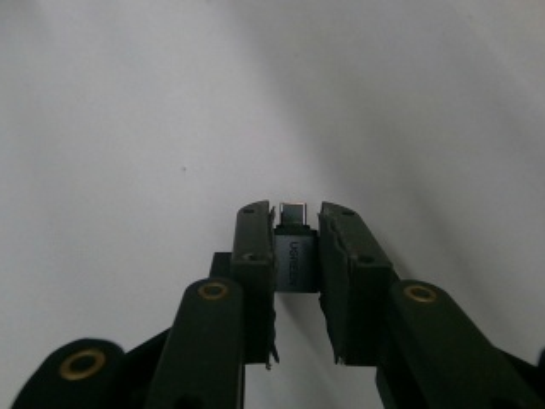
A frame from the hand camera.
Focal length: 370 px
Input: Estimate how far from the lens the small grey adapter near <290, 256> is. Report lengths in cm.
Output: 9.1
Input: Estimate how far from the lens point <80, 190> is. Report lengths in cm.
Output: 13.3
Input: Estimate how far from the lens point <286, 244> is. Report lengths in cm.
Output: 9.1
Input: Estimate how far from the lens point <292, 28> is. Report lengths in cm.
Output: 14.9
Input: Estimate how far from the lens point <331, 246> is. Report lengths in cm.
Output: 8.4
